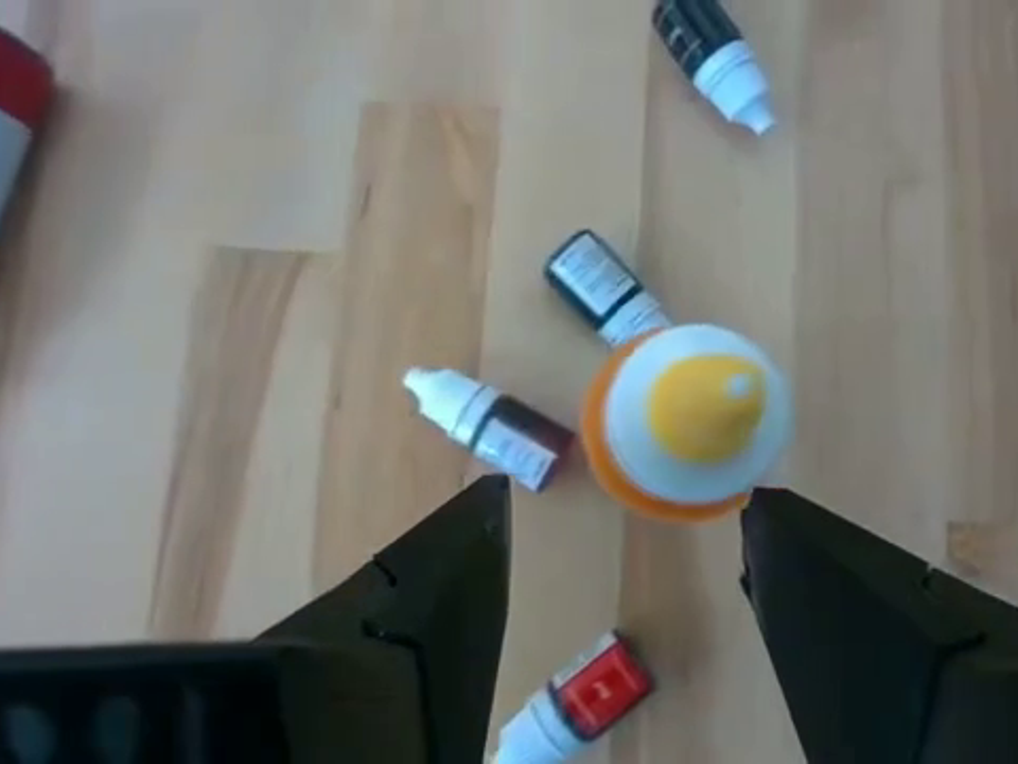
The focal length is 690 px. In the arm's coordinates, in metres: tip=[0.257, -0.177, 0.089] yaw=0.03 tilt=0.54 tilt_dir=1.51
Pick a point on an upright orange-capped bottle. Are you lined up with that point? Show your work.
Upright orange-capped bottle: at (690, 419)
Where the gripper would land: (636, 508)
Gap right in the image: about 0.005 m
Gap up in the image: about 0.012 m
Image right, in the arm's axes = (cos(yaw), sin(yaw)) = (cos(0.03), sin(0.03)) = (1.000, 0.030)
Image up, in the arm's axes = (-sin(yaw), cos(yaw)) = (-0.030, 1.000)
Move = gap right * image right + gap up * image up = 0.005 * (1.000, 0.030) + 0.012 * (-0.030, 1.000) = (0.005, 0.012) m
Target = tip + move = (0.257, -0.177) + (0.005, 0.012) = (0.262, -0.165) m
Length of the move = sqrt(0.005^2 + 0.012^2) = 0.013 m
Lined up (within 0.02 m)? 0.013 < 0.02, so yes
